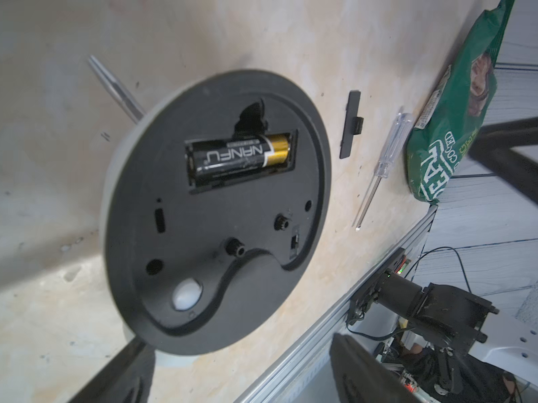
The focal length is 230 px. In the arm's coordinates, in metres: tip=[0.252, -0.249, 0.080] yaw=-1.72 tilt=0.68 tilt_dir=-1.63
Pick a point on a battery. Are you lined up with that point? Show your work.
Battery: at (238, 159)
Going straight down, the gripper lands at: (223, 325)
Gap right in the picture: about 0.010 m
Gap up in the picture: about 0.067 m
Picture right, in the arm's axes = (cos(yaw), sin(yaw)) = (cos(-1.72), sin(-1.72)) = (-0.149, -0.989)
Picture up, in the arm's axes = (-sin(yaw), cos(yaw)) = (0.989, -0.149)
Move = gap right * picture right + gap up * picture up = 0.010 * (-0.149, -0.989) + 0.067 * (0.989, -0.149) = (0.065, -0.020) m
New position = tip + move = (0.252, -0.249) + (0.065, -0.020) = (0.317, -0.269) m
Distance to move = sqrt(0.065^2 + (-0.020)^2) = 0.068 m
Lined up (within 0.02 m)? 0.068 >= 0.02, so no
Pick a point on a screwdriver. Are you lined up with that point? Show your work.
Screwdriver: at (390, 154)
Going straight down, the gripper lands at: (223, 325)
Gap right in the picture: about 0.277 m
Gap up in the picture: about 0.034 m
Picture right, in the arm's axes = (cos(yaw), sin(yaw)) = (cos(-1.72), sin(-1.72)) = (-0.149, -0.989)
Picture up, in the arm's axes = (-sin(yaw), cos(yaw)) = (0.989, -0.149)
Move = gap right * picture right + gap up * picture up = 0.277 * (-0.149, -0.989) + 0.034 * (0.989, -0.149) = (-0.008, -0.279) m
New position = tip + move = (0.252, -0.249) + (-0.008, -0.279) = (0.244, -0.528) m
Distance to move = sqrt((-0.008)^2 + (-0.279)^2) = 0.279 m
Lined up (within 0.02 m)? 0.279 >= 0.02, so no
